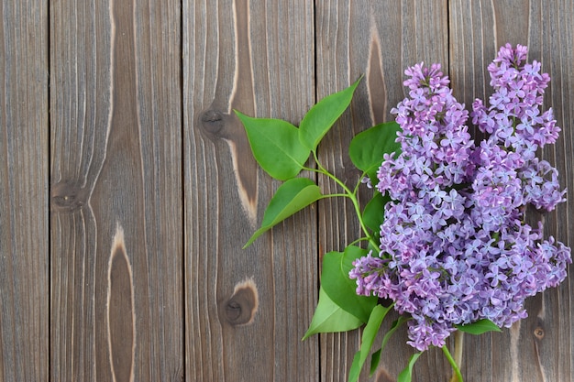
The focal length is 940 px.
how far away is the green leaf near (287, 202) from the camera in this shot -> 0.613 m
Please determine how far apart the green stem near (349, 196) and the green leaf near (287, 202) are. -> 0.041 m
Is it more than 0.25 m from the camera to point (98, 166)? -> yes
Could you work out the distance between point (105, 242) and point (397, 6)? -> 0.252 m
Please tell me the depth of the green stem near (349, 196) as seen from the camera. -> 0.611 m
